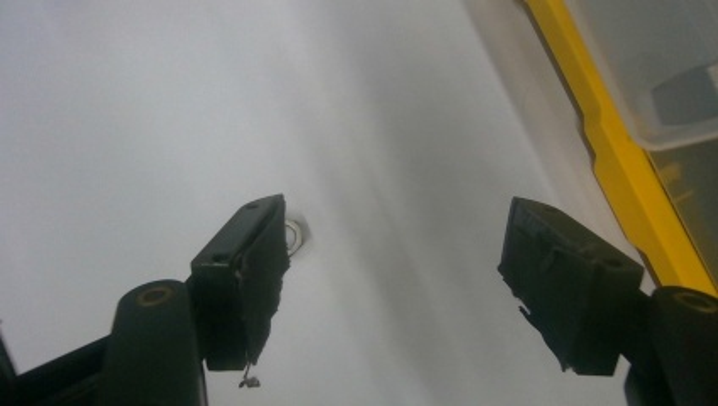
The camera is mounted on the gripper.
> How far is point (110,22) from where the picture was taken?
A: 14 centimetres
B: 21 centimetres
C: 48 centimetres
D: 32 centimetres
B: 21 centimetres
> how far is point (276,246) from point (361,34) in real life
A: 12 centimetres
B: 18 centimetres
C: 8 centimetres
B: 18 centimetres
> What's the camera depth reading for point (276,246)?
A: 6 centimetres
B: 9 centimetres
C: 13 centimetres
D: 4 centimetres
B: 9 centimetres
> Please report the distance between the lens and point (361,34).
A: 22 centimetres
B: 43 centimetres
A: 22 centimetres
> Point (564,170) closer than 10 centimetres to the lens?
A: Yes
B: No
B: No
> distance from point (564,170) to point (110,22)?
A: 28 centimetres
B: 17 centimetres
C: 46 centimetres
A: 28 centimetres
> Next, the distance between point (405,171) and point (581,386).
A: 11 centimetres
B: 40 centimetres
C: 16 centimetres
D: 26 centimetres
C: 16 centimetres
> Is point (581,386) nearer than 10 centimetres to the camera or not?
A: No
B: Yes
A: No
